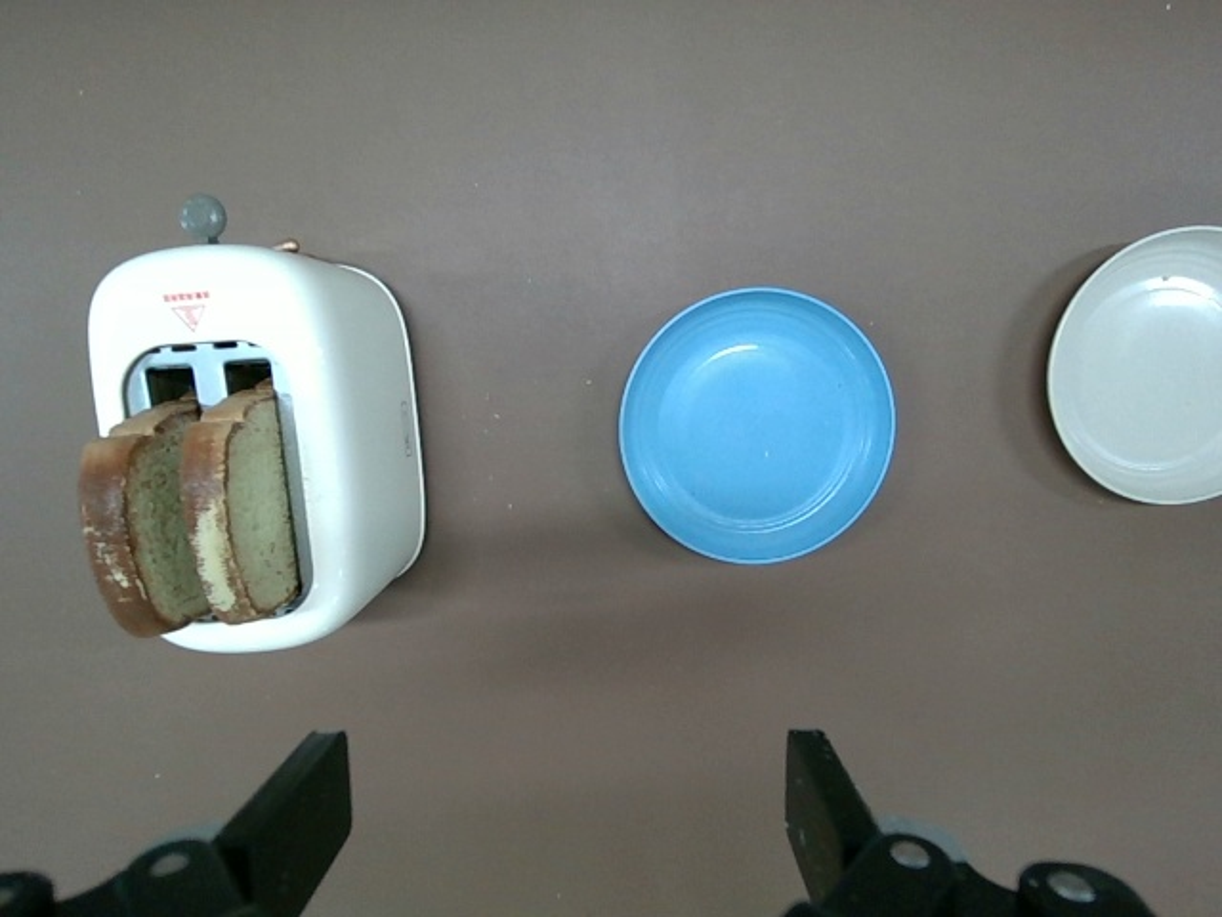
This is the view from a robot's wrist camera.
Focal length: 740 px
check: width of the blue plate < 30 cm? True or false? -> True
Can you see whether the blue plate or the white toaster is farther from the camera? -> The blue plate
